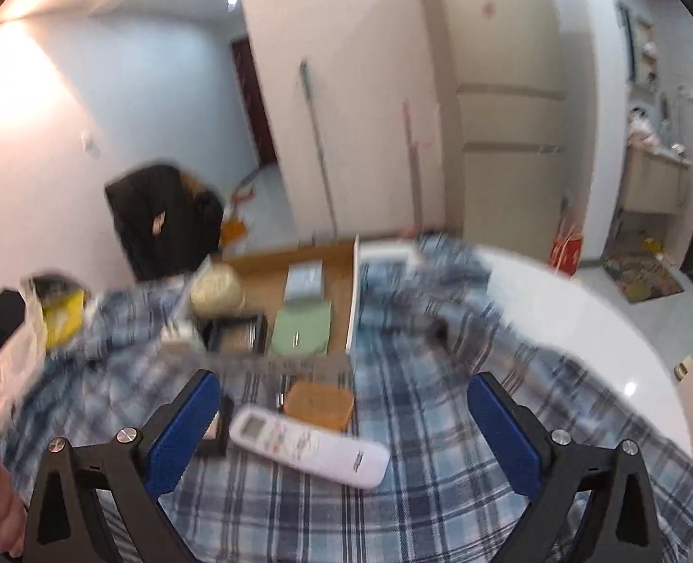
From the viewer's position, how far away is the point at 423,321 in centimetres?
29.9

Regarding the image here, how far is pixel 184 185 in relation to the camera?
4.336 feet

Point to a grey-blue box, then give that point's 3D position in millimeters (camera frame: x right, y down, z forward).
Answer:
[303,282], at (-54, 1, 373)

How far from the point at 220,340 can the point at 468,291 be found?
305mm

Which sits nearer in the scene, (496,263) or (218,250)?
(496,263)

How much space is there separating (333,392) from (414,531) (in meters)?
0.14

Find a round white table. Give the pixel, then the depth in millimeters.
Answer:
[583,322], 277 millimeters

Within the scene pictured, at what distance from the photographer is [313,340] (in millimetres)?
321

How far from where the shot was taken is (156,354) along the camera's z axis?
0.35m

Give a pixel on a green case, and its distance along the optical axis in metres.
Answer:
(301, 330), 0.334 metres

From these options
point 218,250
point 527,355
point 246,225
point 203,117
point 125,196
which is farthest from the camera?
point 203,117

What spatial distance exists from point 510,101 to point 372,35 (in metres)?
0.80

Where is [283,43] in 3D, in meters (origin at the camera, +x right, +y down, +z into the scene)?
(-0.334, -1.292, 1.182)

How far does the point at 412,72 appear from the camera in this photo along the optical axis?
1.24 meters

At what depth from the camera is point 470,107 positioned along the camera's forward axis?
0.94 metres

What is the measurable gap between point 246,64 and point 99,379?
14.752ft

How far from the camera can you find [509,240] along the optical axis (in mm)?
1276

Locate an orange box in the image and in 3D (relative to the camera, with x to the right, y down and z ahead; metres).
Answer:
(319,405), at (-0.024, 0.110, 0.246)

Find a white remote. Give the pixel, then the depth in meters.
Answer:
(310, 445), 0.216 meters

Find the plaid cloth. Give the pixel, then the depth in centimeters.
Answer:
(439, 447), 21.0 centimeters

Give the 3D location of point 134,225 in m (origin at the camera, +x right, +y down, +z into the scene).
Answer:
(-1.128, -0.304, 1.253)

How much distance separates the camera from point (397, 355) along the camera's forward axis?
0.30 meters

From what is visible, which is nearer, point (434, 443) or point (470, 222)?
point (434, 443)
